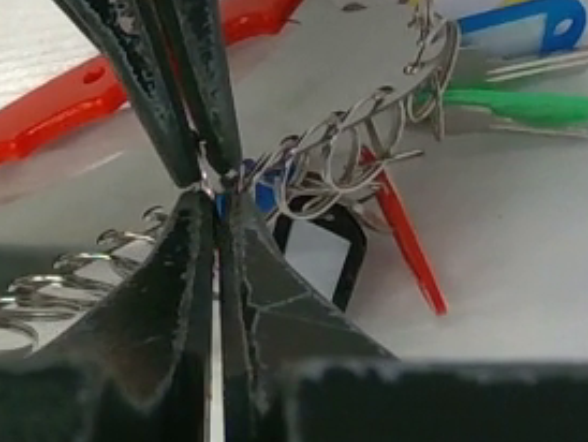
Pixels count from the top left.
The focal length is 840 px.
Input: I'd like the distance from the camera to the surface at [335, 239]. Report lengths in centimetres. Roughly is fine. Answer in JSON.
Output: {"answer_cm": 22}
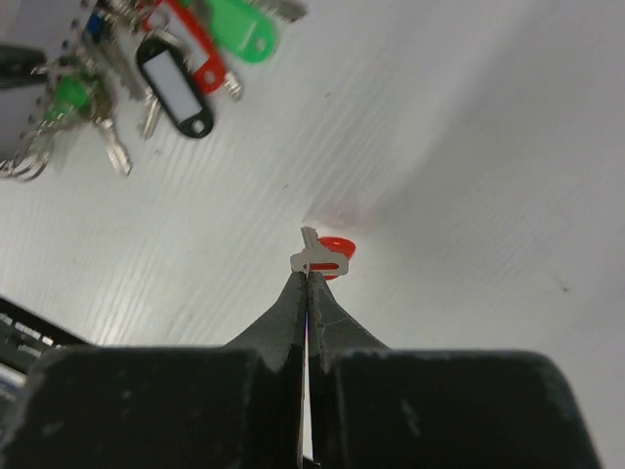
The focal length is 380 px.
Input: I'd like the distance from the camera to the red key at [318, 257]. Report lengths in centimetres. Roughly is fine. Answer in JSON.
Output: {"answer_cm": 17}
